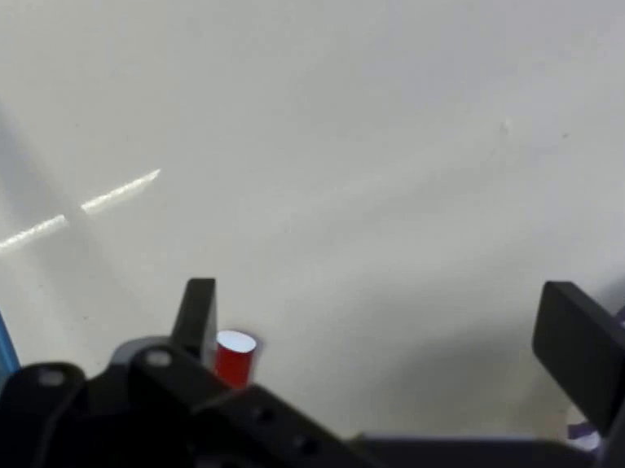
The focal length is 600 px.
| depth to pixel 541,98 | 21.4 cm |
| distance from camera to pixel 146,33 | 20.1 cm |
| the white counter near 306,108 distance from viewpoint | 21.2 cm |
